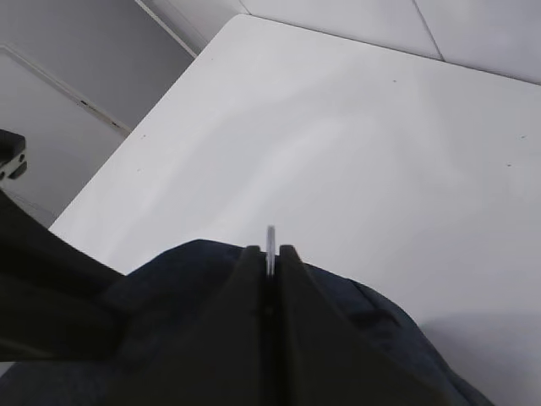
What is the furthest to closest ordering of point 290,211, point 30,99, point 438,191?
point 30,99
point 290,211
point 438,191

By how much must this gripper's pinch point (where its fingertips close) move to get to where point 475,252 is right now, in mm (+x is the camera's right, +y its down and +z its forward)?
(129, 16, 143)

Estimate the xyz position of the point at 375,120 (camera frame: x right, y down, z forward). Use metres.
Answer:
(0.093, -0.060, 0.375)

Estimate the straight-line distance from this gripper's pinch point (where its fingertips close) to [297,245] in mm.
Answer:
241

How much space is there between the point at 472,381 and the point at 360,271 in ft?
0.327

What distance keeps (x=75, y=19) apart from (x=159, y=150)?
76.7cm

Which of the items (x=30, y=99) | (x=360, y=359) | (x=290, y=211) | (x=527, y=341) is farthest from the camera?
(x=30, y=99)

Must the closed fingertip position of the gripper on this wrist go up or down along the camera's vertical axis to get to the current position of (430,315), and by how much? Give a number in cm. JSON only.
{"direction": "down", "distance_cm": 5.5}

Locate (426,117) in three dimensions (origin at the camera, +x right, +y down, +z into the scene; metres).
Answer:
(0.125, -0.057, 0.340)

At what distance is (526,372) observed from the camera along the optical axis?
0.716 feet

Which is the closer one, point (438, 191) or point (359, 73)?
point (438, 191)

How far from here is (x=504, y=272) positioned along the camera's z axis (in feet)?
0.814

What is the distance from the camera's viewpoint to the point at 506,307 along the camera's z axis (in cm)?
23.9

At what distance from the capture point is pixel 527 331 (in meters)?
0.227

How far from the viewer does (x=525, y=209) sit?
10.13 inches

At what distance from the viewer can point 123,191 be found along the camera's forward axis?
0.636 m

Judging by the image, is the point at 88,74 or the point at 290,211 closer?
the point at 290,211

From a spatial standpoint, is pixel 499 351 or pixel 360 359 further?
pixel 499 351

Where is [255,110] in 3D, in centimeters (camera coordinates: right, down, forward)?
(-2.1, -9.5, 51.2)

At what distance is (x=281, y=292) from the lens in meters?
0.093

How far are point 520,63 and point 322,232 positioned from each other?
189 millimetres

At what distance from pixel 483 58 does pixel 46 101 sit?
1.180 metres

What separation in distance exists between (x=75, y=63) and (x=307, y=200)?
1068mm

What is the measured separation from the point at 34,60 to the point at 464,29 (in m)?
1.163

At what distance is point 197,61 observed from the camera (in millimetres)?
706

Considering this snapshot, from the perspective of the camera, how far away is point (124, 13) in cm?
122.8

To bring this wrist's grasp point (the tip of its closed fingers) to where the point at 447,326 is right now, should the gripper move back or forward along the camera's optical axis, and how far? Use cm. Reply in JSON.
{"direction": "forward", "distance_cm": 13.2}
